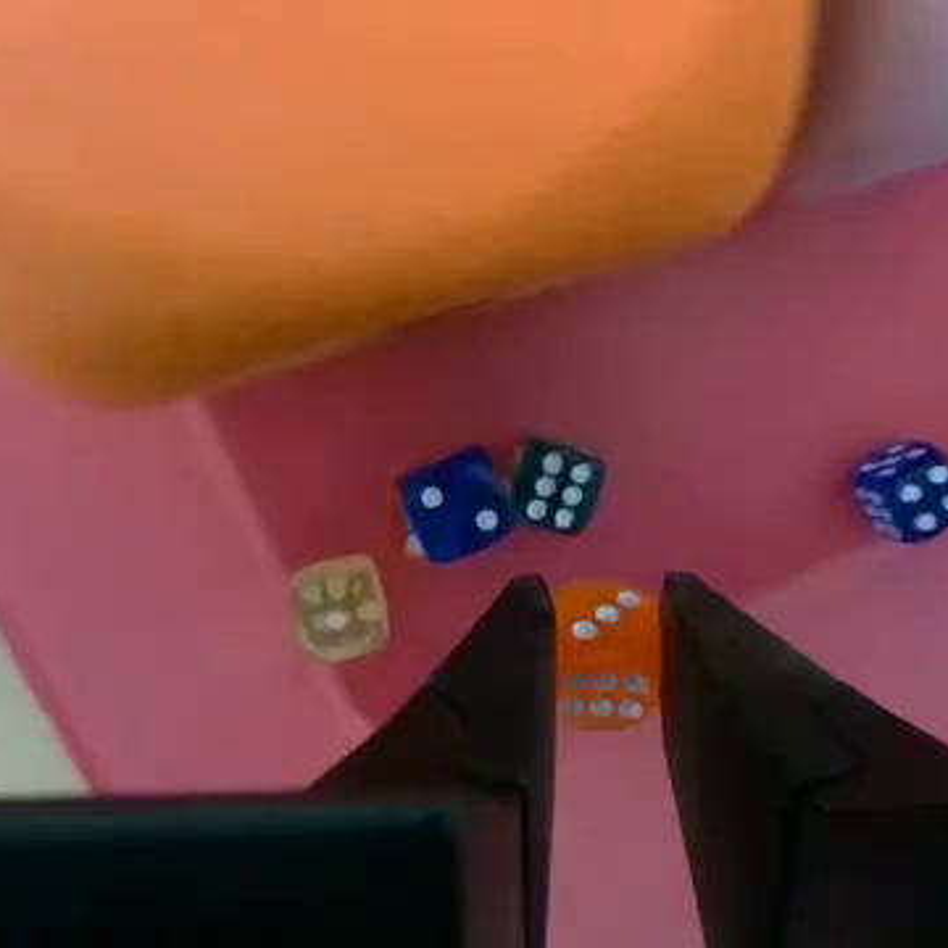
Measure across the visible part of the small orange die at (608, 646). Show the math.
Real size ≈ 1.7 cm
Edge pixels: (608, 585), (608, 728)
Apparent size = 728 - 585 = 143 px
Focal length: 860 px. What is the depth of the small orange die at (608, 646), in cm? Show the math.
Distance = focal length · real size / apparent size = 860 · 1.7 / 143 = 10.2 cm
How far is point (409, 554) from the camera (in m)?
0.146
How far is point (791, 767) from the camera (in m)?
0.064
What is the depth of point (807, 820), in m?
0.061
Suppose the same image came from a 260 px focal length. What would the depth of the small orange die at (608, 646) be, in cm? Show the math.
Distance = focal length · real size / apparent size = 260 · 1.7 / 143 = 3.1 cm
